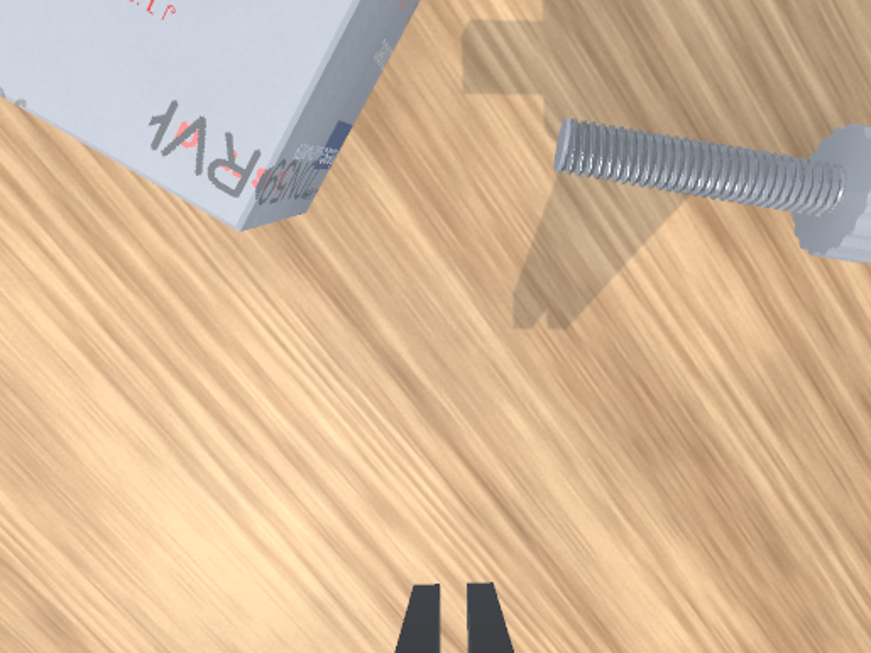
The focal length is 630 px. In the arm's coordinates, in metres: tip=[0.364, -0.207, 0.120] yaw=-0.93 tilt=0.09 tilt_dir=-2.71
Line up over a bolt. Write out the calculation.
Bolt: at (832, 193)
Spot straight below the gripper: (456, 444)
Offset right in the picture ~ 0.080 m
Offset up in the picture ~ 0.066 m
Picture right, in the arm's axes = (cos(yaw), sin(yaw)) = (cos(-0.93), sin(-0.93)) = (0.598, -0.802)
Picture up, in the arm's axes = (-sin(yaw), cos(yaw)) = (0.802, 0.598)
Move = offset right * picture right + offset up * picture up = 0.080 * (0.598, -0.802) + 0.066 * (0.802, 0.598) = (0.101, -0.025) m
New position = tip + move = (0.364, -0.207) + (0.101, -0.025) = (0.465, -0.232) m
Distance to move = sqrt(0.101**2 + (-0.025)**2) = 0.104 m
Lined up before moving (within 0.02 m)? 0.104 >= 0.02, so no
